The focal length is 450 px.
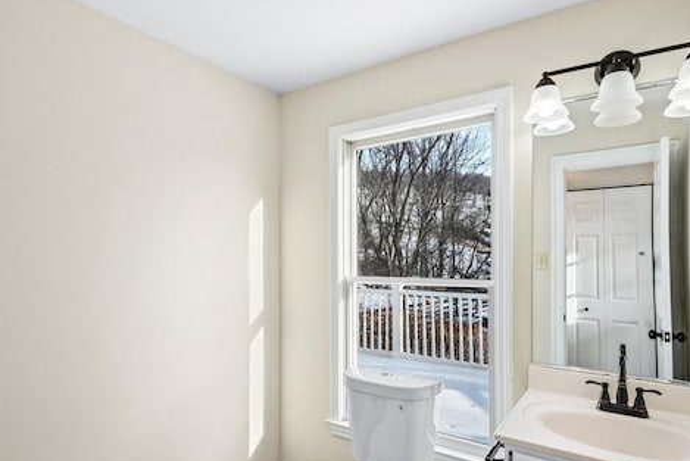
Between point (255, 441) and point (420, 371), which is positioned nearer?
point (255, 441)

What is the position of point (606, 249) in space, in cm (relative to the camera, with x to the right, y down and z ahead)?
(104, 8, 185)

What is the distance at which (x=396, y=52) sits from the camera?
7.74 ft

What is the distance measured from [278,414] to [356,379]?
97 centimetres

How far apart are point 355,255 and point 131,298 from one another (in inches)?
48.6

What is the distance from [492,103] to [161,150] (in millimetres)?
1536

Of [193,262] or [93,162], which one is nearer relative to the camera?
[93,162]

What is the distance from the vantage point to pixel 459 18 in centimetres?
206

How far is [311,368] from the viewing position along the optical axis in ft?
8.61

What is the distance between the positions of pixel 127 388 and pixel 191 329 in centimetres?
40

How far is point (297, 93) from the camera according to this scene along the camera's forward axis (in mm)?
2812

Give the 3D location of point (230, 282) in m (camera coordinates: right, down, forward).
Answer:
(-0.63, 0.28, 2.44)

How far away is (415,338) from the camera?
114 inches

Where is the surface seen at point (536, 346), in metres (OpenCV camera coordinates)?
(0.81, 0.50, 1.93)

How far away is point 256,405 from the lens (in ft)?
8.41

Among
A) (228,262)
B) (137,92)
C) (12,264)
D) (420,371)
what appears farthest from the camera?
(420,371)

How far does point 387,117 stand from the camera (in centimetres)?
244

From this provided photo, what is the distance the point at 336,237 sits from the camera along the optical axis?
258 cm

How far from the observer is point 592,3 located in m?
1.93

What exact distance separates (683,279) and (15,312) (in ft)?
8.04

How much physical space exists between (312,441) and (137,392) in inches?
42.9

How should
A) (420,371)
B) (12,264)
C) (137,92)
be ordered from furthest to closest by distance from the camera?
(420,371) → (137,92) → (12,264)
